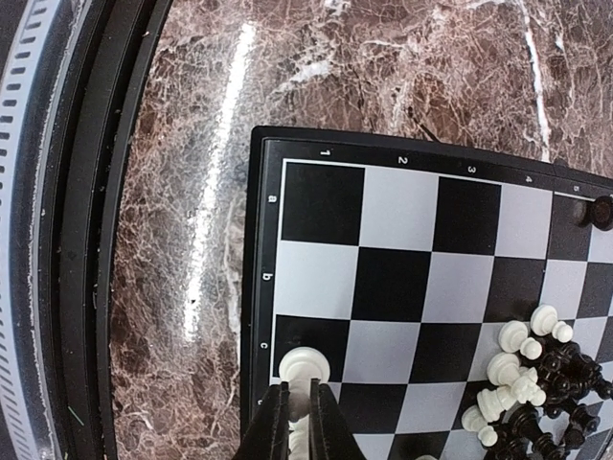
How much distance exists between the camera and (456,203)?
0.126 metres

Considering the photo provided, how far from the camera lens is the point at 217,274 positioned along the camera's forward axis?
15.2cm

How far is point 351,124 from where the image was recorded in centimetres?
14.1

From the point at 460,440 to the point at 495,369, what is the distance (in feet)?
0.162

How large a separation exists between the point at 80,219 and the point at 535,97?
0.254 m

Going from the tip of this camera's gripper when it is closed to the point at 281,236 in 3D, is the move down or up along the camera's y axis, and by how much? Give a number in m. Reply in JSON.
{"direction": "up", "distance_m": 0.050}

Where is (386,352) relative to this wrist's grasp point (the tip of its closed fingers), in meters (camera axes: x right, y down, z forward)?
(0.039, 0.001, 0.041)

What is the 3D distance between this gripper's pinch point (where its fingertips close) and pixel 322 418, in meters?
0.023

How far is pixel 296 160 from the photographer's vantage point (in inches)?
5.03

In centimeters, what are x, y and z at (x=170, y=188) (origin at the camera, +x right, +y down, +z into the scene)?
(-6.0, -2.0, 14.8)

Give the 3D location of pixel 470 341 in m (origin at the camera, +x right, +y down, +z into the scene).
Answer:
(0.080, 0.051, 0.132)

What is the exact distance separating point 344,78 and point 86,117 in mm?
136

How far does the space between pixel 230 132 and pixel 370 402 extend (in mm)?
141

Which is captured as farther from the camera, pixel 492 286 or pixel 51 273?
pixel 51 273

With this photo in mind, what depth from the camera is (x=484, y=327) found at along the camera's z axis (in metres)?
0.131

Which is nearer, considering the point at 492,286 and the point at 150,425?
the point at 492,286

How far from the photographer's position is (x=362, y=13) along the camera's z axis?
0.134 metres

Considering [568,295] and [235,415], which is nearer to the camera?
[568,295]

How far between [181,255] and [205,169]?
4.3 centimetres

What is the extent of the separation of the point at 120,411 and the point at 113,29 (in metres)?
0.228

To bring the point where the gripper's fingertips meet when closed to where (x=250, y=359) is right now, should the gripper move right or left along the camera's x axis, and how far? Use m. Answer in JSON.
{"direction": "left", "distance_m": 0.021}

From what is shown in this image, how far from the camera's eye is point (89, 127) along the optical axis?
5.76 inches

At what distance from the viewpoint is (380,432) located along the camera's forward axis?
0.457ft

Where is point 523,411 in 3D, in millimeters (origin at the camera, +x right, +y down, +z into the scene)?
(122, 98, 130)

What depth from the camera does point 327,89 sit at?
139 millimetres
